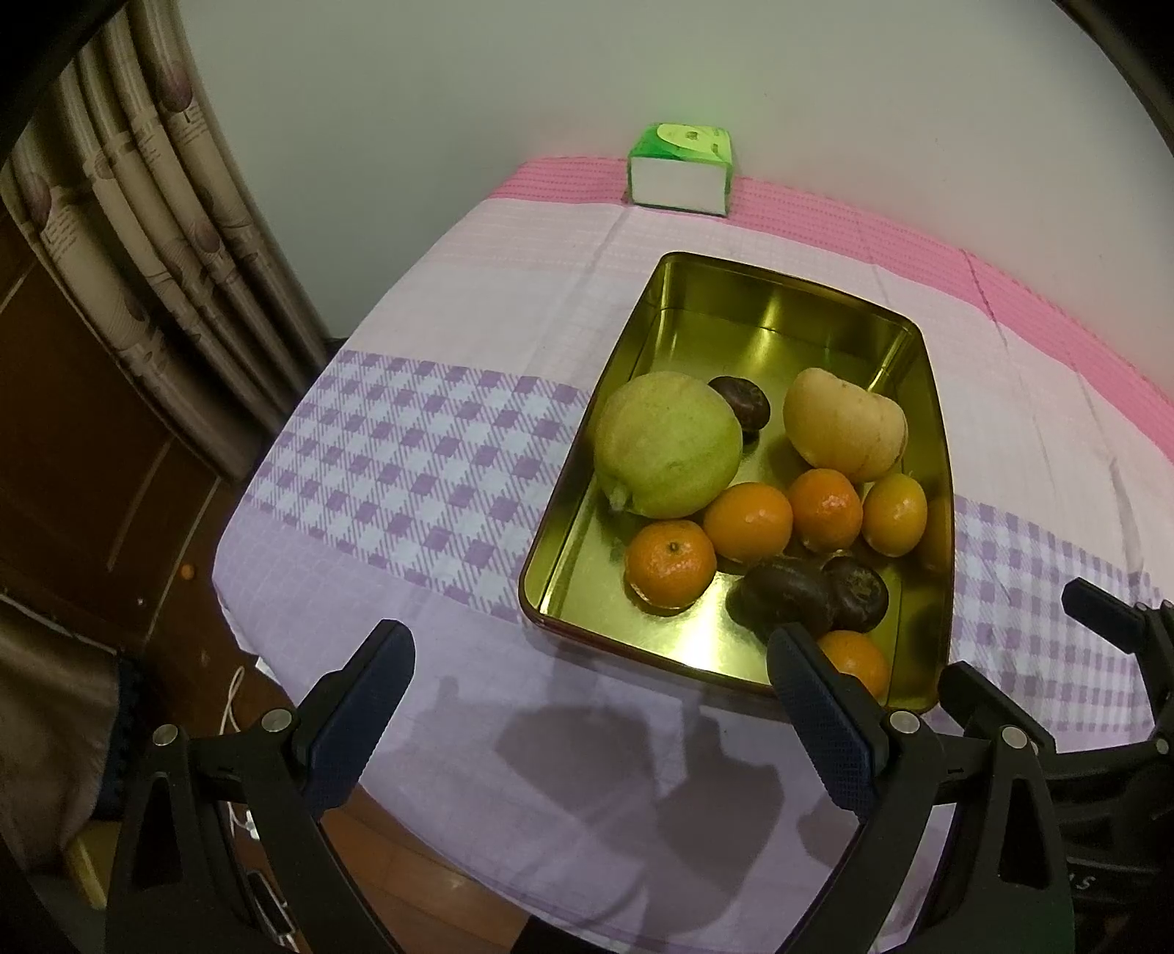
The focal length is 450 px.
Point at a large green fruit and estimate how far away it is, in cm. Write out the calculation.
Location: (667, 445)
Edges: (668, 370), (668, 520)
Apparent size = 520 - 370 = 150 px
Actual size ~ 6.2 cm
Depth = focal length * actual size / apparent size = 450 * 6.2 / 150 = 18.6 cm
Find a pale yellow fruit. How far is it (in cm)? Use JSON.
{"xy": [844, 427], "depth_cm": 17.8}
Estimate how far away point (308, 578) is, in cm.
21.4
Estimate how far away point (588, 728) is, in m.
0.175
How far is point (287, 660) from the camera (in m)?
0.192
